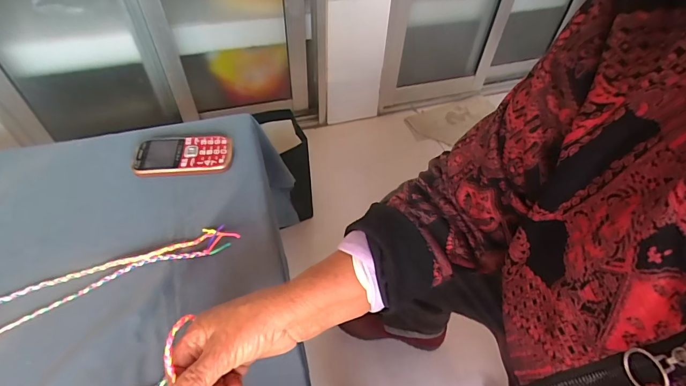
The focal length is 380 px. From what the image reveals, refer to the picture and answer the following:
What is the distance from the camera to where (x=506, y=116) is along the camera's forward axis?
296mm

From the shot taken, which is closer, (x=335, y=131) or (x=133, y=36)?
(x=133, y=36)

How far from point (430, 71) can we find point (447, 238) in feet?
3.55

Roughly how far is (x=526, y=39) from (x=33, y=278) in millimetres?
1526

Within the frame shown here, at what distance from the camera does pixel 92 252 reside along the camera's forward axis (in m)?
0.44

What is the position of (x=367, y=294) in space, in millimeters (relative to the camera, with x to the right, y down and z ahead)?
(22, 91, 336)

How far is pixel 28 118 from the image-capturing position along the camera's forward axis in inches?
38.50

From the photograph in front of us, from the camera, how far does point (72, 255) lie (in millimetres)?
437

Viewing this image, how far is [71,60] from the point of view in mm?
961

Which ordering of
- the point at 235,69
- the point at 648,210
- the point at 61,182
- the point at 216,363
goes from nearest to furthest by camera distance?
the point at 648,210 < the point at 216,363 < the point at 61,182 < the point at 235,69

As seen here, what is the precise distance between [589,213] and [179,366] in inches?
12.73

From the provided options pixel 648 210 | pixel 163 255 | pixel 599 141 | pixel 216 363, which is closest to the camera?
pixel 648 210

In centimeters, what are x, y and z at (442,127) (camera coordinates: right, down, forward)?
(32.7, -21.4, 123.5)

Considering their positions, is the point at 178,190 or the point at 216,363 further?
the point at 178,190

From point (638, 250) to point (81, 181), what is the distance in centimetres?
59.0

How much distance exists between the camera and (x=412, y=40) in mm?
1186

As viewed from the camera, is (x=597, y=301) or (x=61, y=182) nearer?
(x=597, y=301)

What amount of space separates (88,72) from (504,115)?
1064mm

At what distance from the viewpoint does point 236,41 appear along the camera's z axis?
1105 mm

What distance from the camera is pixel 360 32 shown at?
123.1 centimetres

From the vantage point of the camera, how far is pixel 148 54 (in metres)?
0.99

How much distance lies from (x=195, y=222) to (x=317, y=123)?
0.89m

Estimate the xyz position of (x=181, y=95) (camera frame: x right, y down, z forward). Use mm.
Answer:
(-468, -282, 1088)
